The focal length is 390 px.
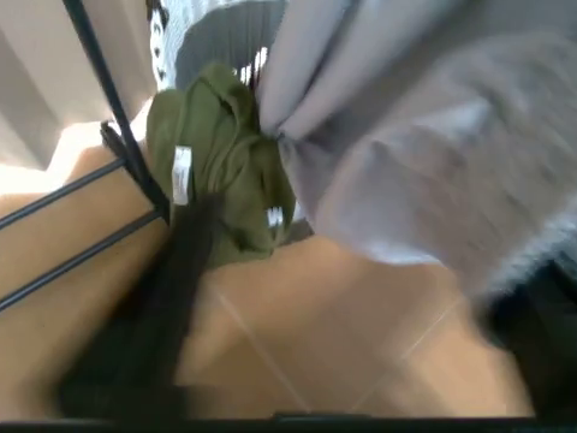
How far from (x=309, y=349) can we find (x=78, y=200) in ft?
1.911

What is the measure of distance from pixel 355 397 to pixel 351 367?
52mm

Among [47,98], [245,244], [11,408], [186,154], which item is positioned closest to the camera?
[186,154]

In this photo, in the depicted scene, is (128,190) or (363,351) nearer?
(363,351)

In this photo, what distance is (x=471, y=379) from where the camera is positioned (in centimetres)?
74.2

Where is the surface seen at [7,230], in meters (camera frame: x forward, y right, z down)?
(0.821, -0.566, 0.028)

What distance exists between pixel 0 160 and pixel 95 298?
1.146ft

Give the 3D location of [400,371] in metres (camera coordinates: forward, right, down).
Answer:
(0.738, 0.215, 0.296)

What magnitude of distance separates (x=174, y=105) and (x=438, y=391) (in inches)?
26.67

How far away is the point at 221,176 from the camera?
0.416m

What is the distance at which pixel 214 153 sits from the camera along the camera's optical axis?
415 millimetres

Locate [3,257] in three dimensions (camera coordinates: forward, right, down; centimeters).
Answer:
(79.5, -55.7, 8.1)

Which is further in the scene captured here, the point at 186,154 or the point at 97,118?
the point at 97,118

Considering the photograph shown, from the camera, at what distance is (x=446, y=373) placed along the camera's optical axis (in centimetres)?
74.3

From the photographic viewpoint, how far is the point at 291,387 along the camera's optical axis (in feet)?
2.335

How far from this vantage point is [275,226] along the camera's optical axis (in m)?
0.469

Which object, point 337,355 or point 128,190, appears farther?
point 128,190

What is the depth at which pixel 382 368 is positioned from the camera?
739mm

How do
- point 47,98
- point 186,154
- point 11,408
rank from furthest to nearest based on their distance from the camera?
point 47,98 → point 11,408 → point 186,154

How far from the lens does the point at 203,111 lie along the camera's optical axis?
41.0cm

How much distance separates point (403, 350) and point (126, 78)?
817 mm

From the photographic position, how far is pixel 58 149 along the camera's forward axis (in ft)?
2.947

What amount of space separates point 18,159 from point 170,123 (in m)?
0.603
